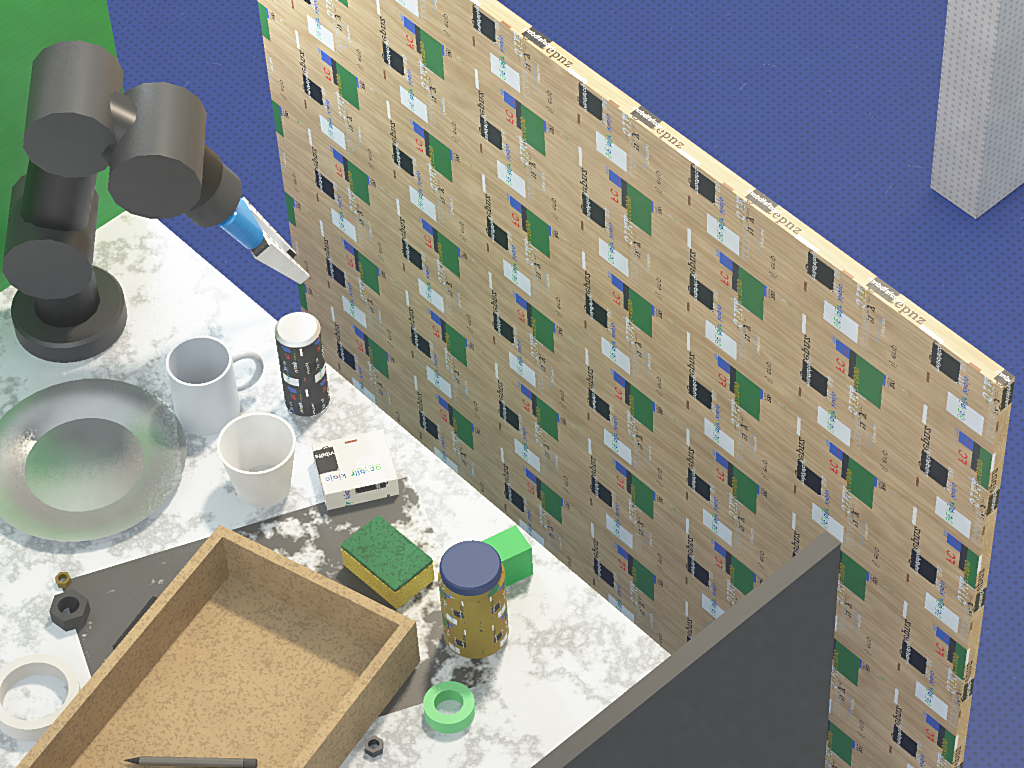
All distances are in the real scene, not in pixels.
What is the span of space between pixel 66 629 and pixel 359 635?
0.33 meters

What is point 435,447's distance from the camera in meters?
4.13

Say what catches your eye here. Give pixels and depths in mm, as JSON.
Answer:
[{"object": "can", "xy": [302, 364], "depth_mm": 3499}]

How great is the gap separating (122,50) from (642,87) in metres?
0.91

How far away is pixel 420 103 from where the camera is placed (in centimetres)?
359.7

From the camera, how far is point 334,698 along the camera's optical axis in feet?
10.89

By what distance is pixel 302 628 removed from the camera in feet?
11.09

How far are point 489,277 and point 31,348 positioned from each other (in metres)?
0.56

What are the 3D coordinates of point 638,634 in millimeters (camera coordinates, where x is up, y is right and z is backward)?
(-275, 139, -3360)

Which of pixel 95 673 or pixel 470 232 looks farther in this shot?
pixel 470 232

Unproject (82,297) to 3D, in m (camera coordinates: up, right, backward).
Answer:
(0.102, -0.507, -3.609)

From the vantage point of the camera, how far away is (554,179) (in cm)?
344.7

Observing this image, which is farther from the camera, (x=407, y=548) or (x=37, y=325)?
(x=37, y=325)

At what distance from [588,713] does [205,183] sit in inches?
28.74

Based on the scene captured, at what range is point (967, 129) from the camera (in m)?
4.88

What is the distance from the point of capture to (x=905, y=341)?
10.069 ft

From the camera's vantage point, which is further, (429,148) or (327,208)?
(327,208)

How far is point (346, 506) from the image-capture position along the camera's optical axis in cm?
349.0
